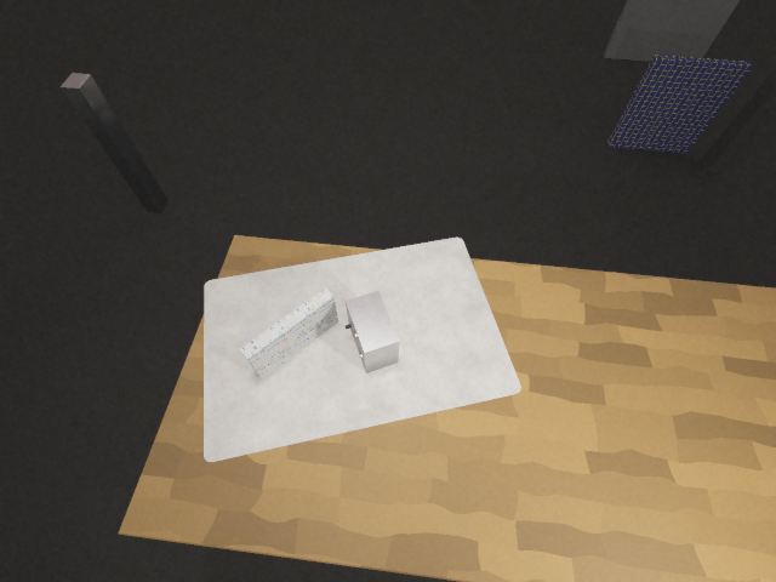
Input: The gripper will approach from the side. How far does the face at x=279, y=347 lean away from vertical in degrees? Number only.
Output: 0
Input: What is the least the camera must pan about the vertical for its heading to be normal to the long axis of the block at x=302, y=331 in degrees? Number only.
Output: 42
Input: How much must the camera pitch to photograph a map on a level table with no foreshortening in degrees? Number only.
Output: 31
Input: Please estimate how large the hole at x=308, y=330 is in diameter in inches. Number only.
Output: 1.6
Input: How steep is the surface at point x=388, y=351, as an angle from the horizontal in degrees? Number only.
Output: 89
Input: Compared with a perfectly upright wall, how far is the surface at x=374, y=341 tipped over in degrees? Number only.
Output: 89
